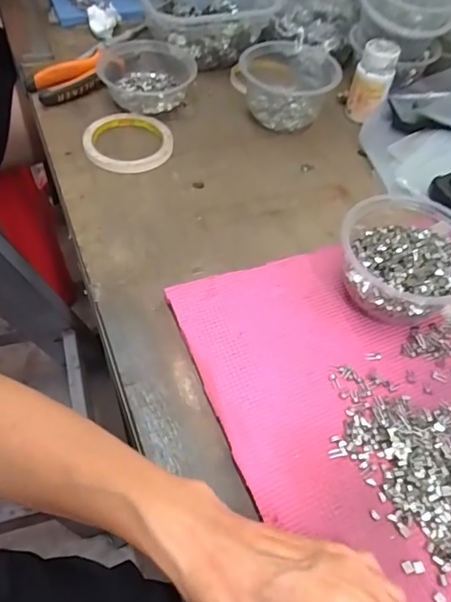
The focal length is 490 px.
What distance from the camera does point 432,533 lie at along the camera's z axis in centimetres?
31.4

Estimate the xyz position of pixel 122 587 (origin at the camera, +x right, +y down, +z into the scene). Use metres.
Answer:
(-0.097, 0.269, 0.448)

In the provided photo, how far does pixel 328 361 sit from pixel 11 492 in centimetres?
24.5

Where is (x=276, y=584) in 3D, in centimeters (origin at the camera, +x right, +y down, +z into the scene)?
(2.3, 12.9, 21.7)

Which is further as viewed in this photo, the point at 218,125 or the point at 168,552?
the point at 218,125

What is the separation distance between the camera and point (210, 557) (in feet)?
0.75

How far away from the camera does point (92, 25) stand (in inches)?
26.93

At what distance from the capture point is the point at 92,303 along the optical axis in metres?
0.43

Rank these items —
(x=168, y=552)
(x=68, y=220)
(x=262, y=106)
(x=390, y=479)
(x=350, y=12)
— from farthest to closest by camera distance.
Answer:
(x=350, y=12) → (x=262, y=106) → (x=68, y=220) → (x=390, y=479) → (x=168, y=552)

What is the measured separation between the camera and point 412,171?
0.55 meters

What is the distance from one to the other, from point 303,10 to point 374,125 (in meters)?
0.21

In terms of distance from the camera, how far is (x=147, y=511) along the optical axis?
0.25 m

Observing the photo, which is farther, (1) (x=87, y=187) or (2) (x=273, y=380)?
(1) (x=87, y=187)

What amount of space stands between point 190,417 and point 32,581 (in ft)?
0.81

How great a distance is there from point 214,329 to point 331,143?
12.17 inches

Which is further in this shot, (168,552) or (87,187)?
(87,187)

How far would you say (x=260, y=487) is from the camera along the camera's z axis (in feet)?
1.09

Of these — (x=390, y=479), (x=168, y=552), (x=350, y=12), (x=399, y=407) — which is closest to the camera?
(x=168, y=552)

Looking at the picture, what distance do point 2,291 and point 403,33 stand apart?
2.439 feet

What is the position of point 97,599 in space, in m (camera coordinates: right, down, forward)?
(-0.117, 0.274, 0.439)

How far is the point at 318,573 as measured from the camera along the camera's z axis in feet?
0.73

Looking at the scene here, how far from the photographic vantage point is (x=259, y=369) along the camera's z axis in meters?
0.39

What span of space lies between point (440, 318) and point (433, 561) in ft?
0.65
